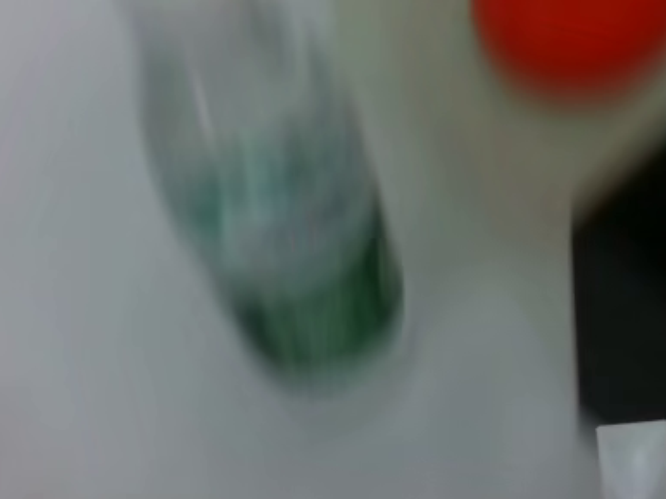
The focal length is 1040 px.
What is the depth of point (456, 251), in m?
0.386
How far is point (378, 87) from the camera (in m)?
0.432
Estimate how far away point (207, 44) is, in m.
0.244
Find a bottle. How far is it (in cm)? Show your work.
Pixel: (273, 209)
Edge pixels: (147, 153), (340, 80)
Apparent size = sqrt((340 - 147)**2 + (153 - 80)**2) = 206 px
Physical size ~ 5.4 cm
Distance from the camera = focal length * physical size / apparent size = 1040 * 5.4 / 206 = 27.3 cm
